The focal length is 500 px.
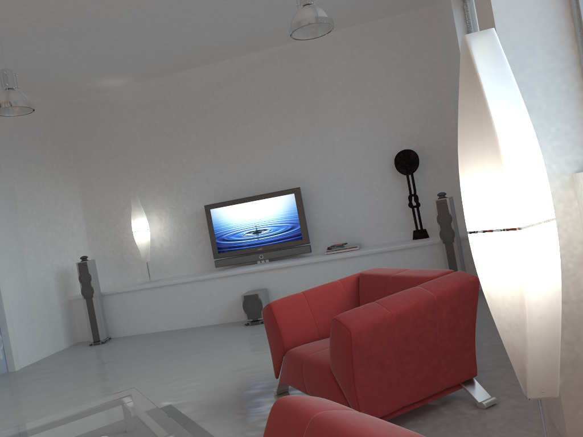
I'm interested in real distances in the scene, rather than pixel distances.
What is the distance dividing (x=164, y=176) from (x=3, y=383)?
3286mm

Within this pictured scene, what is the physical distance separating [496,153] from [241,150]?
5.46 m

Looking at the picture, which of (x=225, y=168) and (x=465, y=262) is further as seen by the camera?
(x=225, y=168)

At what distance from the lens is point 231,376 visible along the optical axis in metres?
4.19

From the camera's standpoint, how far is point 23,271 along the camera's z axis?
6.33 meters

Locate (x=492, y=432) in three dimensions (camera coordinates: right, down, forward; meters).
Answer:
(0.99, 1.06, 2.50)

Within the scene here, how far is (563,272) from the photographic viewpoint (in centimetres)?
220

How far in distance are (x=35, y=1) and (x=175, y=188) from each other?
10.6ft

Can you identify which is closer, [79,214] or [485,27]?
[485,27]

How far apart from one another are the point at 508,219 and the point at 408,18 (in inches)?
210

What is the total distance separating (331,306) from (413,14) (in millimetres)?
4490

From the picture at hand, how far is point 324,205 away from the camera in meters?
6.78

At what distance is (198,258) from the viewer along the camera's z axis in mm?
7241

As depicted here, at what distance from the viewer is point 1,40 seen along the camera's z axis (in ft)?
16.8

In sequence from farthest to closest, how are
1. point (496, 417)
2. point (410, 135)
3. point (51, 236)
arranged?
1. point (51, 236)
2. point (410, 135)
3. point (496, 417)

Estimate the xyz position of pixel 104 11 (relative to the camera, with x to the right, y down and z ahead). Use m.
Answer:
(-1.81, -2.01, 4.89)

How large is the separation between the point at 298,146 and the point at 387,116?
1.23 metres

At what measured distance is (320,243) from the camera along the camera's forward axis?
6.82 m

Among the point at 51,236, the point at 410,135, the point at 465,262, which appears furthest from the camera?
the point at 51,236

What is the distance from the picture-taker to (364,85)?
6576 millimetres

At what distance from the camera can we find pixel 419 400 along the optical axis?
2699 millimetres

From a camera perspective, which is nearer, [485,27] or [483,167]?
[483,167]

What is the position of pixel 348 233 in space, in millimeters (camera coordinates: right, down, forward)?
(754, 193, 6721)
